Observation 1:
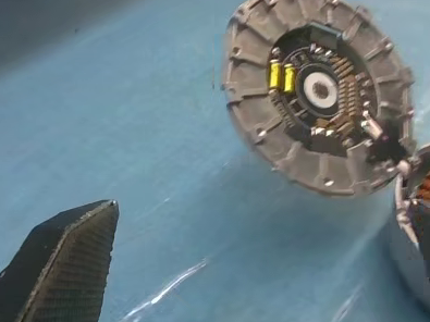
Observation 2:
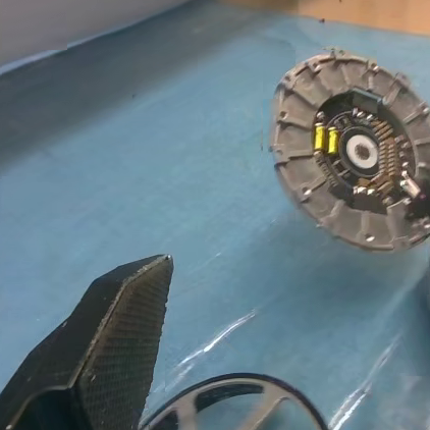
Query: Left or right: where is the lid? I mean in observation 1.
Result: right
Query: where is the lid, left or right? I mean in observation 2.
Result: right
